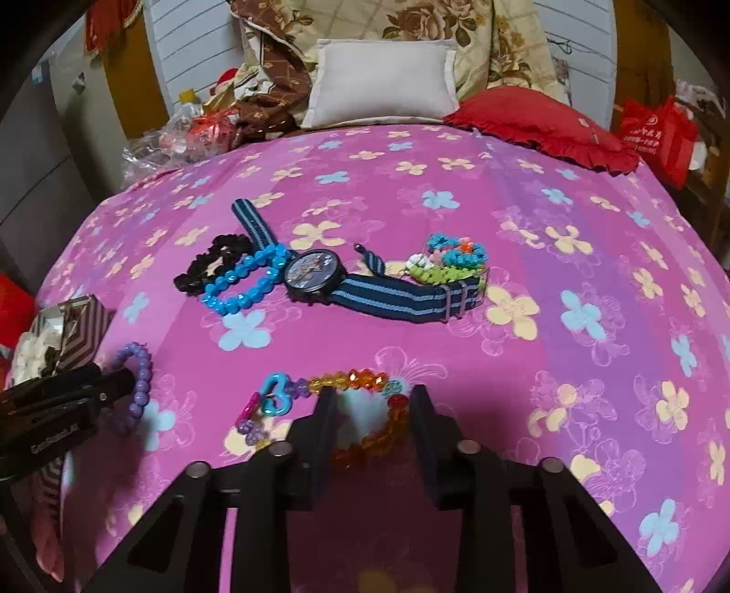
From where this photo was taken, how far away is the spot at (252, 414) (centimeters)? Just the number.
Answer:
12.9
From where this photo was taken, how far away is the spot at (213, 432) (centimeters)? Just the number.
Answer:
12.6
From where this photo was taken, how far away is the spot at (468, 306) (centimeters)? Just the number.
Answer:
15.4
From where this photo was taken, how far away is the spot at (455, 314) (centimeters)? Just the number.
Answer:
15.4
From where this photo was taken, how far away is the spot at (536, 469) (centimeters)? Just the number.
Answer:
6.3
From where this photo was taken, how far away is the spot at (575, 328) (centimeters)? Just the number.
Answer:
13.9
